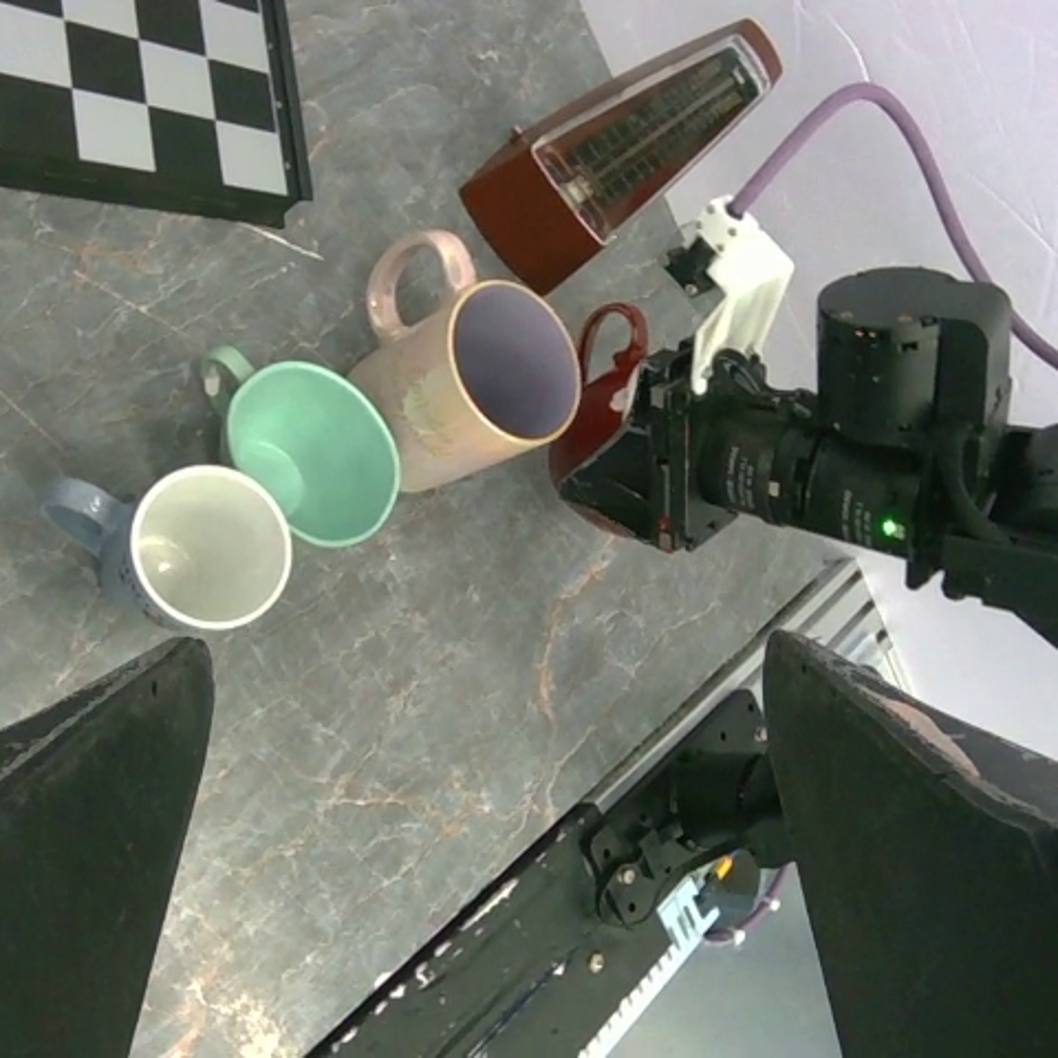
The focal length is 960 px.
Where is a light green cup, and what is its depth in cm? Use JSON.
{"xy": [307, 430], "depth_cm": 50.5}
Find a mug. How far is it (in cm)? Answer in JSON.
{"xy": [190, 545], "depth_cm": 43.1}
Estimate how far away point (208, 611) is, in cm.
40.7
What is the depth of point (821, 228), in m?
0.743
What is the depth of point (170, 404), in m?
0.486
